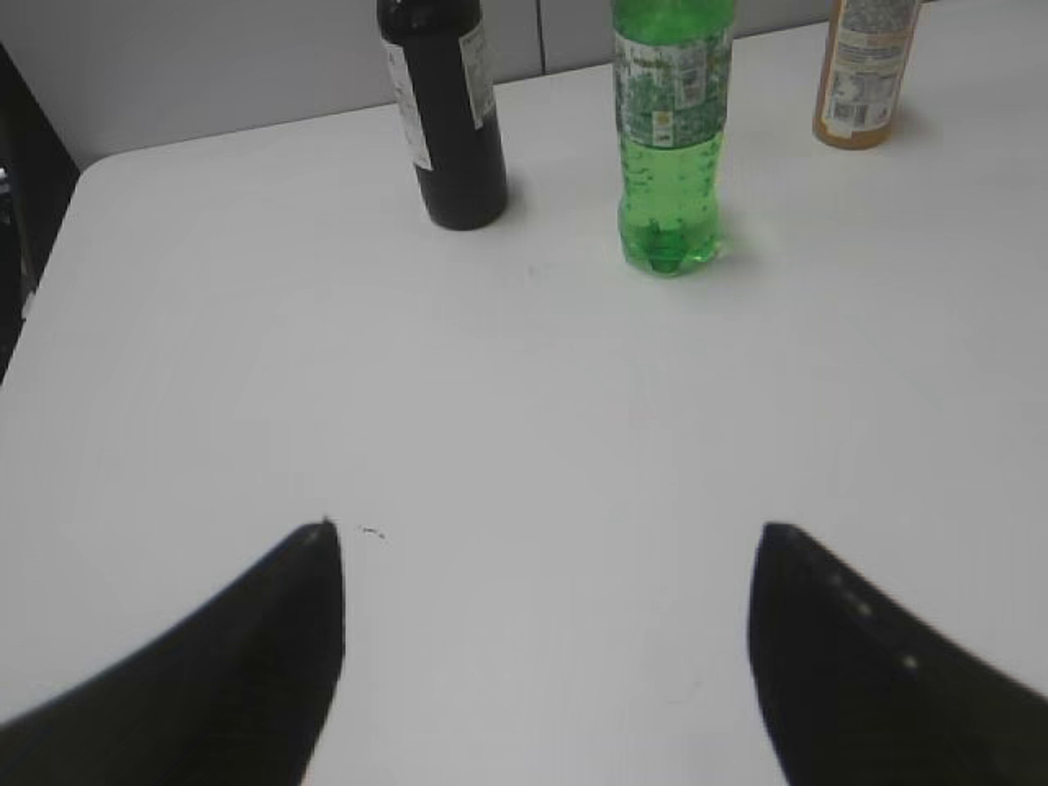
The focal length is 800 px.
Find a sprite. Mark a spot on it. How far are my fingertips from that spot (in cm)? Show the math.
Where the fingertips would meet: at (543, 586), depth ≈ 12.0 cm
Sprite: at (670, 133), depth ≈ 41.6 cm
Forward = object depth - fingertip depth = 41.6 - 12.0 = 29.6 cm
Right of the fingertips ≈ 7.1 cm
Down from the fingertips ≈ -15.4 cm
Distance = √(forward² + right² + down²) = √(29.6² + 7.1² + (-15.4)²) = 34.1 cm
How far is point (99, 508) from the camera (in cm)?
41.7
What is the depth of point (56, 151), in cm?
65.2
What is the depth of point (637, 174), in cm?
44.6
